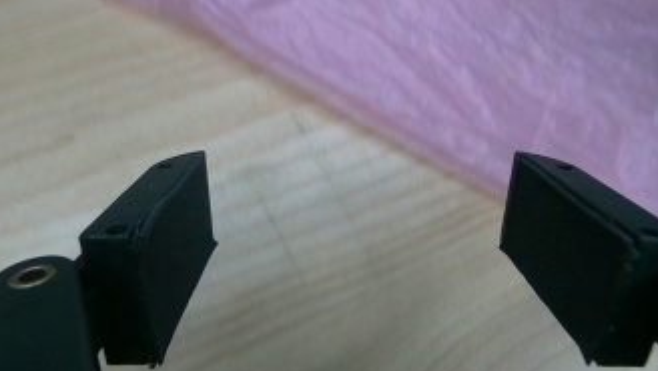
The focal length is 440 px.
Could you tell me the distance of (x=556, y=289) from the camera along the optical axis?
0.282ft

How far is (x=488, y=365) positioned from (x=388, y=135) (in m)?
0.076

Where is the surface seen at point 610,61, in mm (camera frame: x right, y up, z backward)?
(115, 51, -177)

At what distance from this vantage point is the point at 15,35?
157 mm

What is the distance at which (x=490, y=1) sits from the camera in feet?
0.618

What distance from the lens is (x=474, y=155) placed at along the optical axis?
149 millimetres

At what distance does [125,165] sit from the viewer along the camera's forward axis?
0.136 m

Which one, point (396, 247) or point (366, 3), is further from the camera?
point (366, 3)

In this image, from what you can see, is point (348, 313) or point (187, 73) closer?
point (348, 313)

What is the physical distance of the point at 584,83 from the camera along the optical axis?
16.9 centimetres

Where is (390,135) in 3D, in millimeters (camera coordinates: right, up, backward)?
(21, 17, -150)

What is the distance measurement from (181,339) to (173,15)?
12.2cm

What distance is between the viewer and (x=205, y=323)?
0.116 metres

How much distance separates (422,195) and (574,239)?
0.062m

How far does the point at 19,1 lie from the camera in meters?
0.165

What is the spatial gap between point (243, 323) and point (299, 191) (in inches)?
1.68

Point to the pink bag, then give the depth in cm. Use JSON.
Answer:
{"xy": [500, 45], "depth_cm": 17.5}
